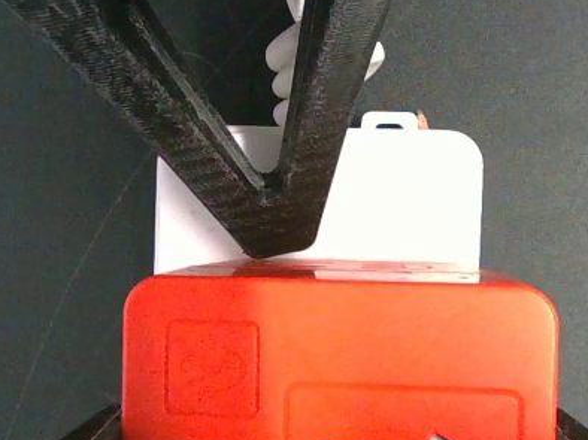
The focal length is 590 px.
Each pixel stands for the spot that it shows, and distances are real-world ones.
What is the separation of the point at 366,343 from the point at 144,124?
5.4 cm

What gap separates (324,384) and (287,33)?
96 millimetres

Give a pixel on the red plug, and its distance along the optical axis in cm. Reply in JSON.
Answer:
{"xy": [336, 425], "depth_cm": 7.6}

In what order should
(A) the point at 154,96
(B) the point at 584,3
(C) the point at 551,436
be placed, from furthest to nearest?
(B) the point at 584,3, (A) the point at 154,96, (C) the point at 551,436

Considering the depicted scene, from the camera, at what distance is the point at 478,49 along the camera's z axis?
0.531 feet

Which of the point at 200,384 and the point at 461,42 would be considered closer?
the point at 200,384

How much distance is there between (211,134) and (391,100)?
72 mm

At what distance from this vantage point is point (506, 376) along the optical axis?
0.240 ft

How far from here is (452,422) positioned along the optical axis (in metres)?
0.074

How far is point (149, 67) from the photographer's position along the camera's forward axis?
96 millimetres

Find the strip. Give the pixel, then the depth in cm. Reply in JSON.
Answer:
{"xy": [388, 194], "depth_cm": 13.0}

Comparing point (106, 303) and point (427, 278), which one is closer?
point (427, 278)

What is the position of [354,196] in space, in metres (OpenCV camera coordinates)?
(0.014, -0.005, 0.131)

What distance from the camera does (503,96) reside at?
161 millimetres

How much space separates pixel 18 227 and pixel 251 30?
0.090 meters

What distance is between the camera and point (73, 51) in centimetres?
9.0

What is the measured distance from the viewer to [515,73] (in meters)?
0.160

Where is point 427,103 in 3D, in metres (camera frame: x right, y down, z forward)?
(0.038, -0.033, 0.163)

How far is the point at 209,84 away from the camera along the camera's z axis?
0.172 meters
